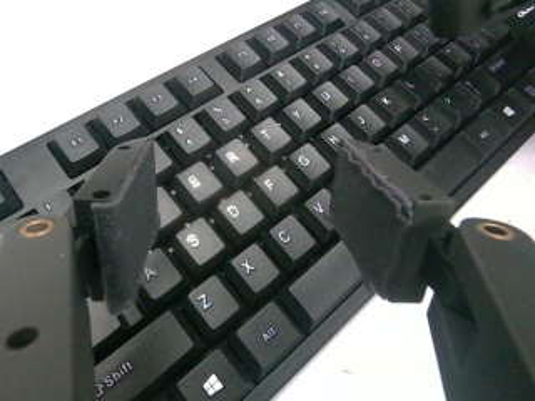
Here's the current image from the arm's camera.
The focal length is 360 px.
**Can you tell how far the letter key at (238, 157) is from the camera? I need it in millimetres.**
Looks like 144mm.

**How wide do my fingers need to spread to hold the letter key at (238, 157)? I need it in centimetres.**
roughly 1.5cm

